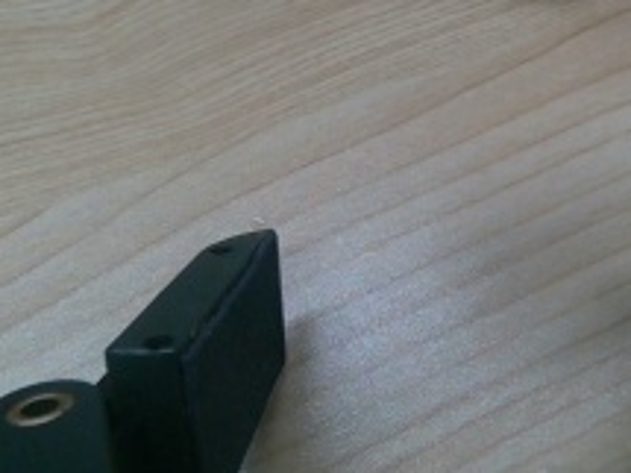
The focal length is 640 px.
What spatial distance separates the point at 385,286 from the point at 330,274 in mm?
10

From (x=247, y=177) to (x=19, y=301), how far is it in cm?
4.5

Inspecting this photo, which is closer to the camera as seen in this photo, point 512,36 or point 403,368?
point 403,368

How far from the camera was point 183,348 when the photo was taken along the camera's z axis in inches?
2.63

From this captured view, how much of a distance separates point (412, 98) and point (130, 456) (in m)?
0.091

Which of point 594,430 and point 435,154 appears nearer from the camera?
point 594,430

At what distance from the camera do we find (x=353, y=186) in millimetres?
124

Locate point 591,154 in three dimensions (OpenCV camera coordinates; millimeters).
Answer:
(55, -17, 121)

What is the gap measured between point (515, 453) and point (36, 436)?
0.067m

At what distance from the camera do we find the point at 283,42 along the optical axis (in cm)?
14.5

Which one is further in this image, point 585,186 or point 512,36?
point 512,36

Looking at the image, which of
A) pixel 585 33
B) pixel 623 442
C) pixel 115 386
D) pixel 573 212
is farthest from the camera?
pixel 585 33

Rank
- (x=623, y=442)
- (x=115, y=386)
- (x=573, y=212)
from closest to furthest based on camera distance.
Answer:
(x=115, y=386), (x=623, y=442), (x=573, y=212)

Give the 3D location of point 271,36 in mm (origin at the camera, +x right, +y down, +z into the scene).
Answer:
(-9, -45, 146)

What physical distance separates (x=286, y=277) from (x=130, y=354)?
0.171ft

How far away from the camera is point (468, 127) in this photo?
0.418ft

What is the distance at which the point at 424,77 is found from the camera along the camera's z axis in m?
0.135

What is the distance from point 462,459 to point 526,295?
0.031 meters

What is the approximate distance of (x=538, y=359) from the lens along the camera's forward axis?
0.337 feet

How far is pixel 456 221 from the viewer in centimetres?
11.8

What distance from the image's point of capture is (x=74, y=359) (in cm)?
11.5

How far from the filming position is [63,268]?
0.407 feet

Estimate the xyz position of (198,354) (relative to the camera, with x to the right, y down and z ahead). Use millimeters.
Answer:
(-12, 12, 69)
